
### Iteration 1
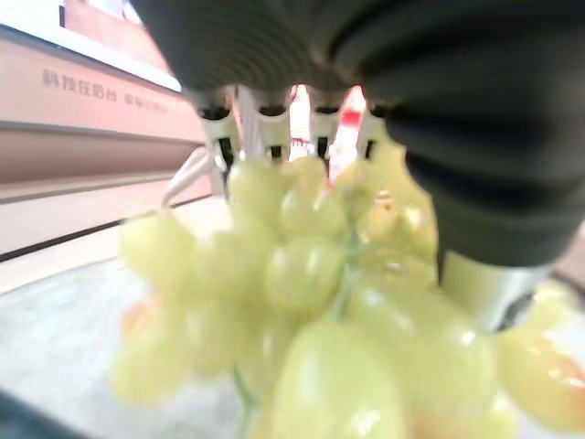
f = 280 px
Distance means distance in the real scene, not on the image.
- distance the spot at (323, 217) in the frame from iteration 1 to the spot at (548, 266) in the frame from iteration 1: 6 cm

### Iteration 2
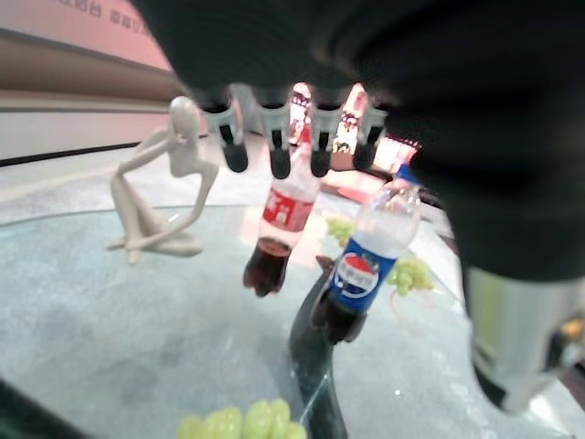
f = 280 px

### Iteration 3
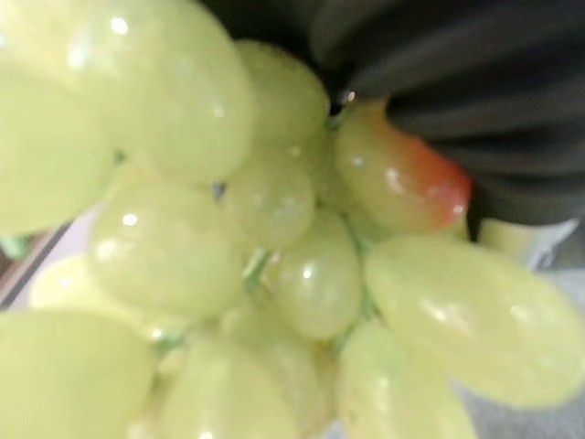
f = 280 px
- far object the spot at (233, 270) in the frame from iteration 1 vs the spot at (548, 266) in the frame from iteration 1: The spot at (233, 270) in the frame from iteration 1
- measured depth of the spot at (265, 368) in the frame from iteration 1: 9 cm
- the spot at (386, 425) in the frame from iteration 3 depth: 9 cm
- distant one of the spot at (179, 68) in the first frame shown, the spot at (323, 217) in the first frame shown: The spot at (323, 217) in the first frame shown
